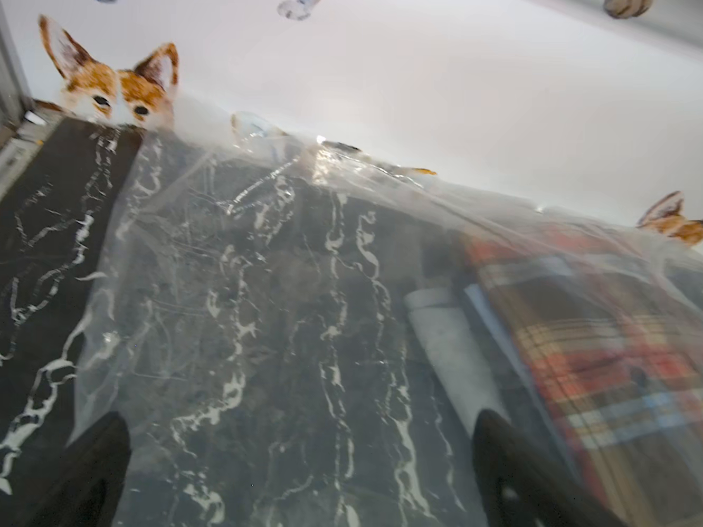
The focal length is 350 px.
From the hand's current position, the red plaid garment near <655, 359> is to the right.
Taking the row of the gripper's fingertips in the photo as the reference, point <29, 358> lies above it.
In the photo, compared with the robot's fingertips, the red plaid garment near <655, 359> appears higher.
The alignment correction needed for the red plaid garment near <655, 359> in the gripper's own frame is 286 millimeters to the right and 129 millimeters down.
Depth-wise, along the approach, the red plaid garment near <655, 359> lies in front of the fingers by 149 millimeters.
